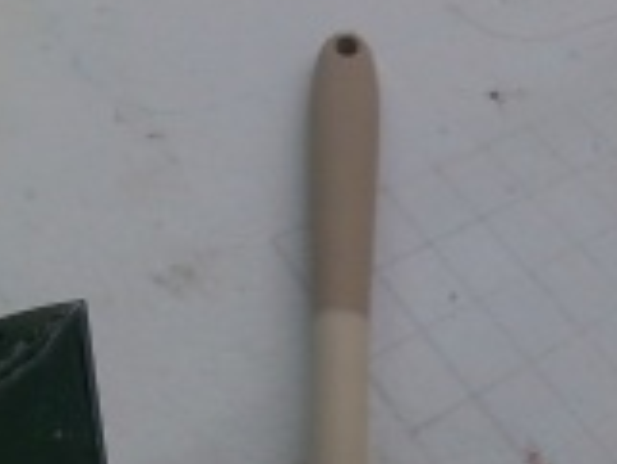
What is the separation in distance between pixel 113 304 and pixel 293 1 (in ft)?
0.470

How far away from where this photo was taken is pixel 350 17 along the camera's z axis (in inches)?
12.22

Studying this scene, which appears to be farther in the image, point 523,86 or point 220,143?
point 523,86

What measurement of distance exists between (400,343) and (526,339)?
0.035m

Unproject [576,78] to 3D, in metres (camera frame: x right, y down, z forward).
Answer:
(0.097, -0.055, 0.294)

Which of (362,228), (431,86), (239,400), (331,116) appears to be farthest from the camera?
(431,86)

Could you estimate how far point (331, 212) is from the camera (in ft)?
0.790

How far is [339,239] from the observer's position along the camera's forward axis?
23.6 cm

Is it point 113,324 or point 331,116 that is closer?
point 113,324

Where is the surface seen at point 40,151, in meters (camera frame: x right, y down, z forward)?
(-0.078, -0.023, 0.261)

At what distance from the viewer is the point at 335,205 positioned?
0.242 m

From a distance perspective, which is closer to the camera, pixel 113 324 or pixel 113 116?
pixel 113 324

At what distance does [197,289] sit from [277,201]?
1.52 inches

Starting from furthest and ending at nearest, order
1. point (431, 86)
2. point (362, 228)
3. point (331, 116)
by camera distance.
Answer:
1. point (431, 86)
2. point (331, 116)
3. point (362, 228)

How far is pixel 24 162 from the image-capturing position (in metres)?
0.258

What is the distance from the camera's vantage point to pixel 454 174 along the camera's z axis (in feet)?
0.856

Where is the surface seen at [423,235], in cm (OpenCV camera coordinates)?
(3.5, 0.1, 24.5)

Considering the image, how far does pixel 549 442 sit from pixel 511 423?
11mm

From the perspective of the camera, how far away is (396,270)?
236mm

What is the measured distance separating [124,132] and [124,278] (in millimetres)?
56

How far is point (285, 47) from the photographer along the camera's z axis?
297 millimetres

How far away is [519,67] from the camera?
29.5 cm
